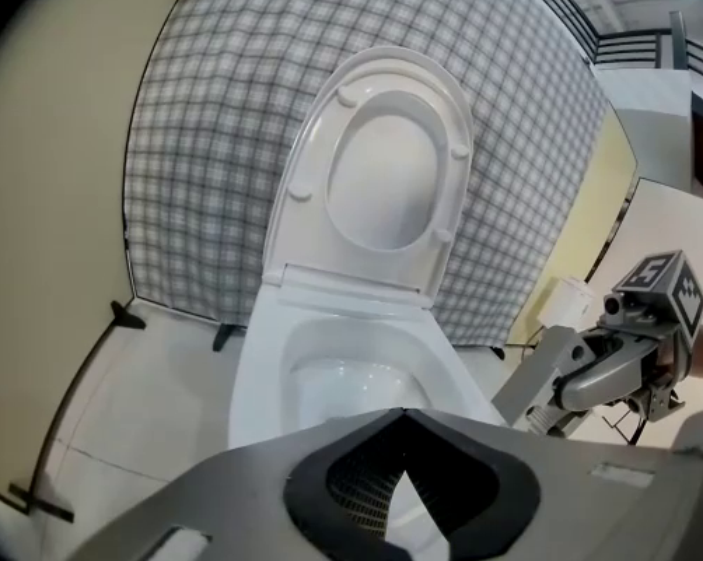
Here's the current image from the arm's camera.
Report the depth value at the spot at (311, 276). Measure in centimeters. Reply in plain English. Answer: 41.2 cm from the camera.
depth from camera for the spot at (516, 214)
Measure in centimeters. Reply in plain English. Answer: That's 72.4 cm.
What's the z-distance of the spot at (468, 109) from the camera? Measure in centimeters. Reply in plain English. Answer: It's roughly 37.0 cm from the lens.
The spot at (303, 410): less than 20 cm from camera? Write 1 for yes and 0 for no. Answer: 0
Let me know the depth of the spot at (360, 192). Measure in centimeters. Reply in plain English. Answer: About 43.1 cm.
